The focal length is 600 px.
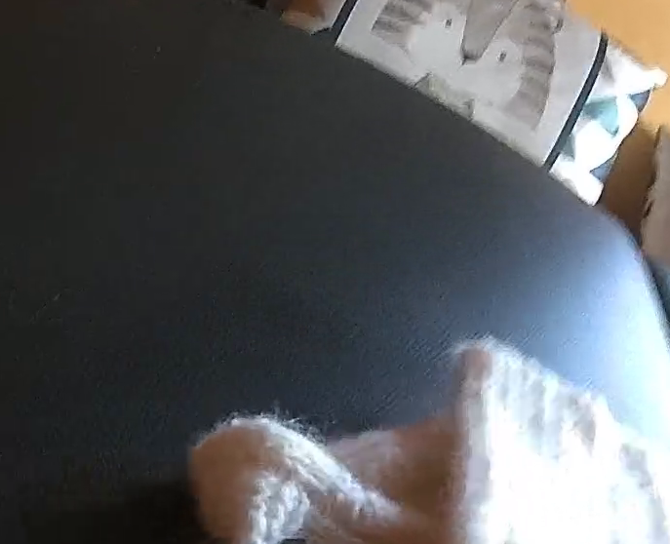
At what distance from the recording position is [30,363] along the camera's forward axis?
0.488ft

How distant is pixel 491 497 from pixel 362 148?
0.706 ft

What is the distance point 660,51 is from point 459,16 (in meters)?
0.370

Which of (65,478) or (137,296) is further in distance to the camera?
(137,296)

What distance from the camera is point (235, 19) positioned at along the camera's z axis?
38.0 cm

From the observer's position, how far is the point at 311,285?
223 mm

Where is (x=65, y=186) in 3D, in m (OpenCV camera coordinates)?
(-0.097, -0.035, 0.203)

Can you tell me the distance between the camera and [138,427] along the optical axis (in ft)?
0.495

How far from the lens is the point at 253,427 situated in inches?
5.59

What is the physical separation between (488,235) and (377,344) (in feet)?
0.430

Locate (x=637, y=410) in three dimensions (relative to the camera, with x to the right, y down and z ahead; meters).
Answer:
(0.162, 0.065, 0.281)

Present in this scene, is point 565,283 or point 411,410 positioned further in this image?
point 565,283

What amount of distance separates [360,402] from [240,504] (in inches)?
2.94

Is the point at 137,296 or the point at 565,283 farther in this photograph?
the point at 565,283

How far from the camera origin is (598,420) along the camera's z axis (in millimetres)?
197

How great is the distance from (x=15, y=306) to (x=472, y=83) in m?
0.733

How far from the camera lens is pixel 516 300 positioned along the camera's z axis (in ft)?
0.944

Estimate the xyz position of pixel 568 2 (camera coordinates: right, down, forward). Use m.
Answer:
(0.372, -0.437, 0.826)

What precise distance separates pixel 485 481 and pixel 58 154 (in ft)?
0.627

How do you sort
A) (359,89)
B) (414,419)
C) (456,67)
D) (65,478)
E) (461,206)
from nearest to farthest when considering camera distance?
1. (65,478)
2. (414,419)
3. (461,206)
4. (359,89)
5. (456,67)

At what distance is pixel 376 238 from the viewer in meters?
0.265

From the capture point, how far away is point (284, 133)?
0.296 metres

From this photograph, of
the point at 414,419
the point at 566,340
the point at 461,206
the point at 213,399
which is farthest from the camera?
the point at 461,206
